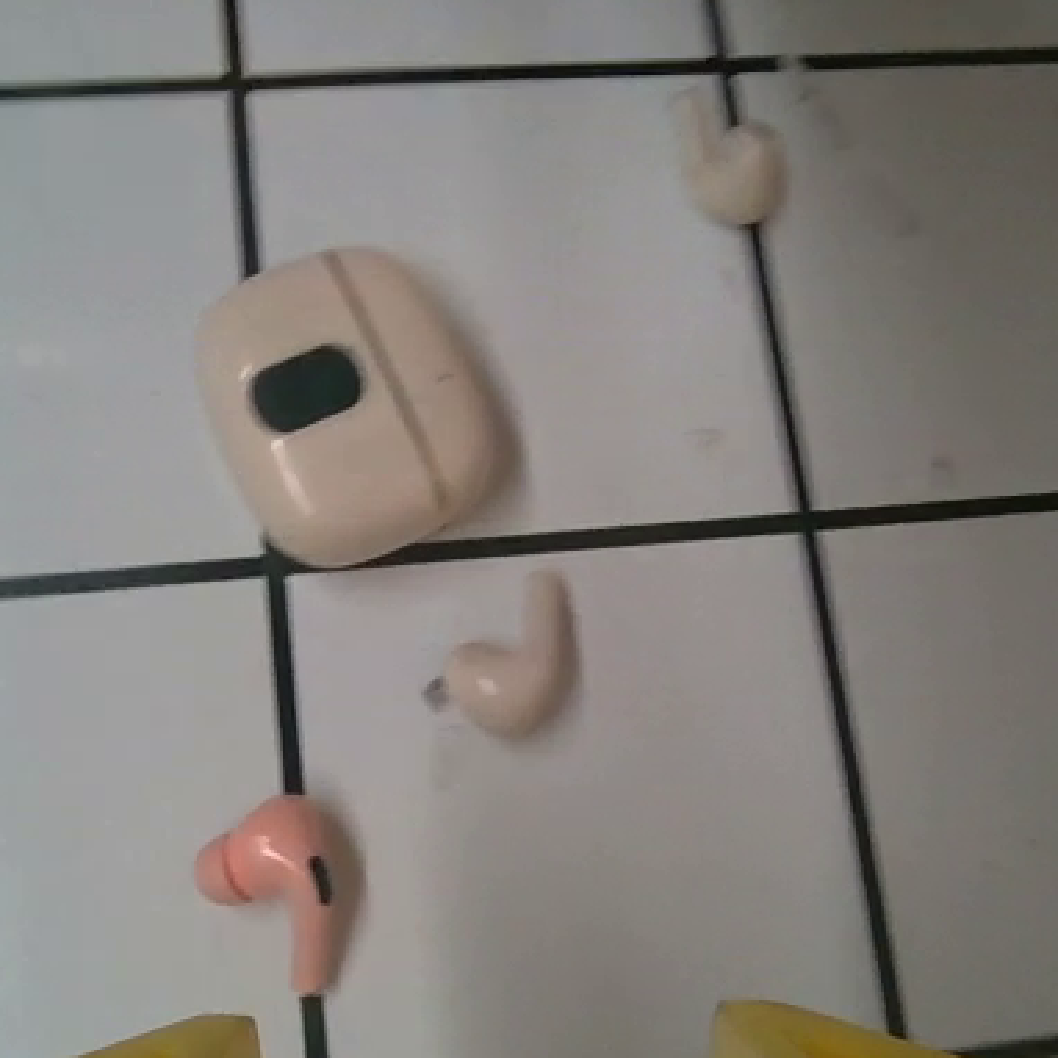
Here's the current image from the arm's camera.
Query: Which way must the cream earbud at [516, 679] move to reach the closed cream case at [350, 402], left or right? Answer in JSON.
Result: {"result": "left"}
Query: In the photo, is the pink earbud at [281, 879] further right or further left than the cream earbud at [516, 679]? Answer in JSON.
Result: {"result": "left"}
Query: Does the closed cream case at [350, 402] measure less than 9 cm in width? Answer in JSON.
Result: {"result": true}
